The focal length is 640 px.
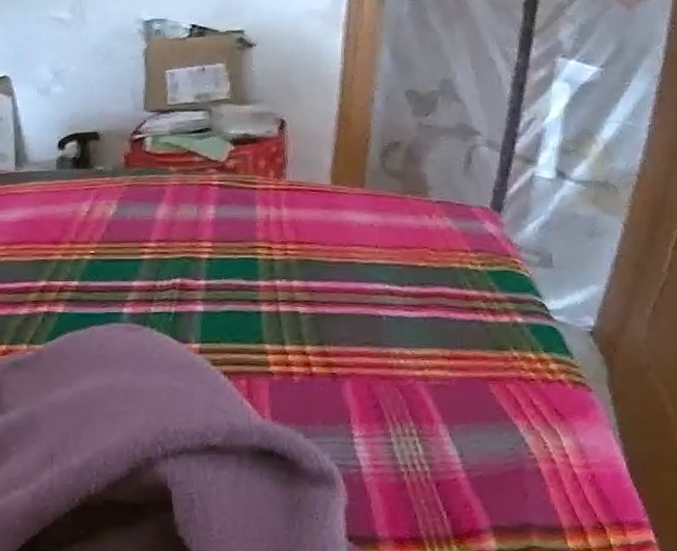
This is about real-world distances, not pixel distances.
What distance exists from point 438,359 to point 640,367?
4.457 ft

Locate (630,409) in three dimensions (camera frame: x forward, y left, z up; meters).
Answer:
(1.475, -0.746, -0.301)

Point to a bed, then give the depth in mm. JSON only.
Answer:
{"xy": [480, 436], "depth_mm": 286}

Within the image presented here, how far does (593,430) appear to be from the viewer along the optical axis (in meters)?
0.301

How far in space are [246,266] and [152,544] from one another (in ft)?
1.044

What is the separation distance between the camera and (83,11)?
135.9cm

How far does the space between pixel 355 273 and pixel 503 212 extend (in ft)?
5.016

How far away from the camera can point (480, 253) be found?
1.632 ft

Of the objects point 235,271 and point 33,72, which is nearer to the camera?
point 235,271

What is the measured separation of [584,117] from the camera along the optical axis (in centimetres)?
173.3

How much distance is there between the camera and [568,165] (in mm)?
1798

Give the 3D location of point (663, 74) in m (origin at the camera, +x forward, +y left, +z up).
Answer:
(1.602, -0.920, 0.616)

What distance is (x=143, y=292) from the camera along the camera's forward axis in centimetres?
38.1

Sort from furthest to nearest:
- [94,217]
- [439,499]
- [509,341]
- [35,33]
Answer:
[35,33] > [94,217] > [509,341] > [439,499]

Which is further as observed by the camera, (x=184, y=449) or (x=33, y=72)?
(x=33, y=72)

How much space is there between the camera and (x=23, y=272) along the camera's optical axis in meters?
0.394

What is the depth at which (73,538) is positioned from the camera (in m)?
0.117

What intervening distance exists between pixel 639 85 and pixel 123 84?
1393mm
